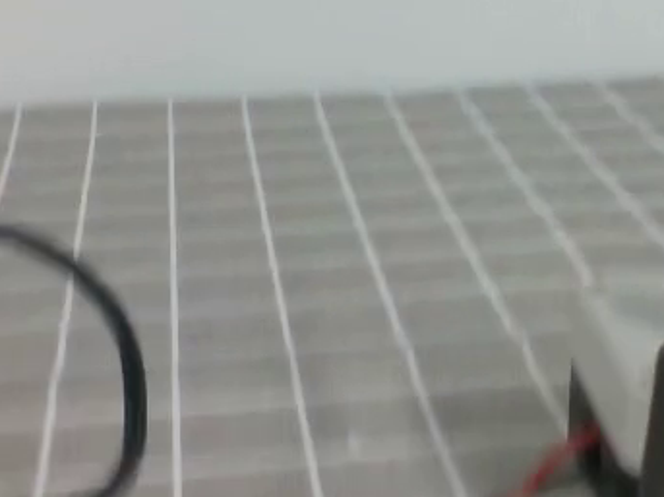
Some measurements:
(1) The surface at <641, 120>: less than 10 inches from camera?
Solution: No
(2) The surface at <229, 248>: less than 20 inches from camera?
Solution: No
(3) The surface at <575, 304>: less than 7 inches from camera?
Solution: No
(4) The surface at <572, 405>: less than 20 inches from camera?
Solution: Yes
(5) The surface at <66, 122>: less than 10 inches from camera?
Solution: No
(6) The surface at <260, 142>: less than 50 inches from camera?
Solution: Yes
